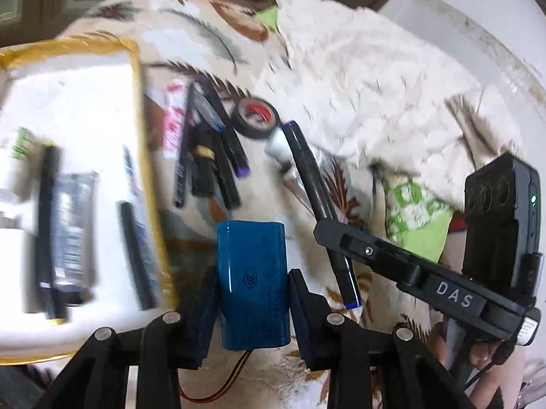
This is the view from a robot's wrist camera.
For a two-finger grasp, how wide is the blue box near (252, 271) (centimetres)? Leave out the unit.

3.4

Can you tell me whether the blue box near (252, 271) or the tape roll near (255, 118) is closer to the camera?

blue box

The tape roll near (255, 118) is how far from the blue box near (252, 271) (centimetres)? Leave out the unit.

21.7

